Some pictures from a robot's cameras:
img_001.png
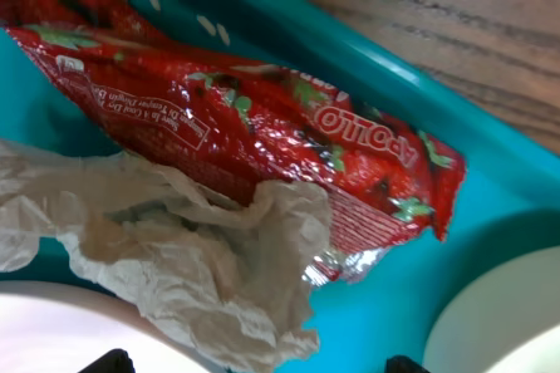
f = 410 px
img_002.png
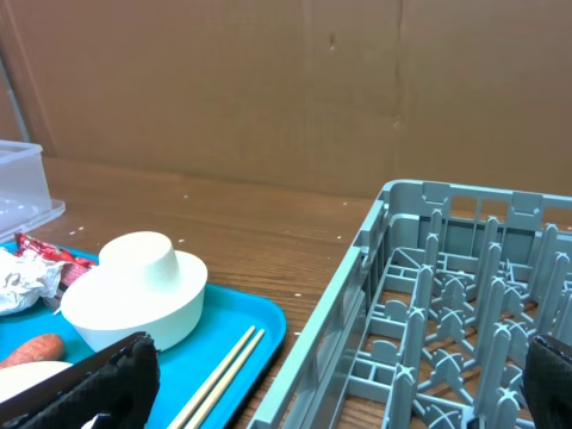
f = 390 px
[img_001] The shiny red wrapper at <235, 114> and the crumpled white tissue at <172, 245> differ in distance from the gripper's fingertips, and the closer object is the crumpled white tissue.
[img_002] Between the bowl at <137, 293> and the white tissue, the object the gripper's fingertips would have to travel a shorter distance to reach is the bowl.
